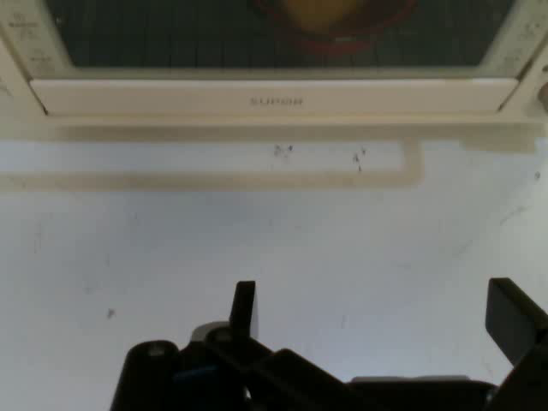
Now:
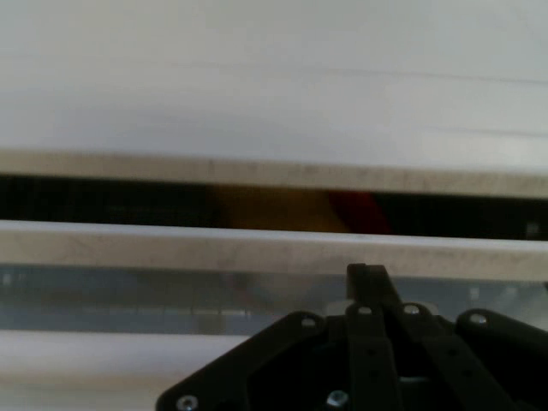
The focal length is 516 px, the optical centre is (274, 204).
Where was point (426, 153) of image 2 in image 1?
out of view
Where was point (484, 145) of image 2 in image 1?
out of view
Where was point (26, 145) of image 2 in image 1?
out of view
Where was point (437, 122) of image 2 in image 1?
out of view
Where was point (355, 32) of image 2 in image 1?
out of view
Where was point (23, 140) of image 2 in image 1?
out of view
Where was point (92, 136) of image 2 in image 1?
out of view
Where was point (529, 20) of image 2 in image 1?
out of view
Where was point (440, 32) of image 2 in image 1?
out of view
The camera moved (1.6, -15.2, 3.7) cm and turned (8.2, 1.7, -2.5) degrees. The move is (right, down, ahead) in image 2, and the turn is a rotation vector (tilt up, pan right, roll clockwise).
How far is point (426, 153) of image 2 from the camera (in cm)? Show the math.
Match in image 1: out of view, so can't triangulate
Depth by eye ≈ 21.1 cm
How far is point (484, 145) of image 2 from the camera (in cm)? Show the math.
Match in image 1: out of view, so can't triangulate
Depth by eye ≈ 21.6 cm
